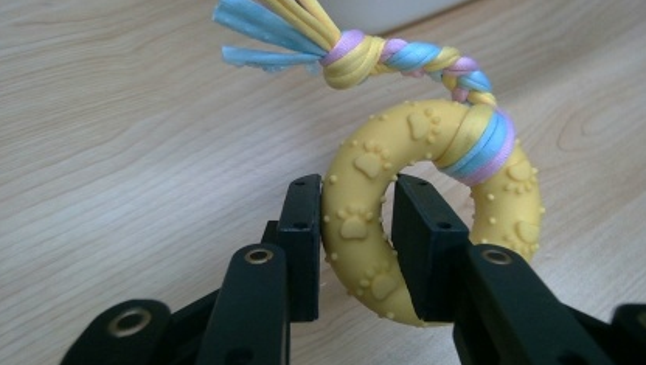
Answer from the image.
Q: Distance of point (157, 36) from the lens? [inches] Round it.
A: 8 inches
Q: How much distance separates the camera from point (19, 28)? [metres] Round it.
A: 0.20 metres
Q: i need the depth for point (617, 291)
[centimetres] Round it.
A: 18 centimetres
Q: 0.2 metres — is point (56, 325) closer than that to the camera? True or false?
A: true
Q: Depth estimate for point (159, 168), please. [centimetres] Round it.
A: 18 centimetres
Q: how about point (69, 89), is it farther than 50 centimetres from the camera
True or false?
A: false
